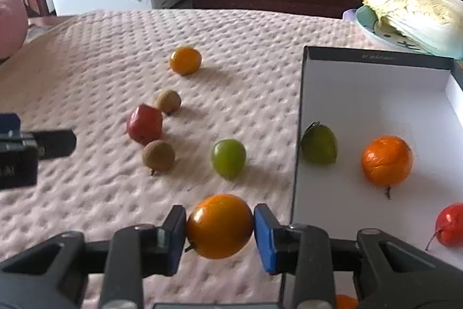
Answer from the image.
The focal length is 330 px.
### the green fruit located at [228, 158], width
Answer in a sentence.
The estimated width of the green fruit located at [228, 158] is 1.1 inches.

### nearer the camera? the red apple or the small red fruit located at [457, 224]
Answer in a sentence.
In this photo, of the red apple and the small red fruit located at [457, 224], the one closer to the camera is the small red fruit.

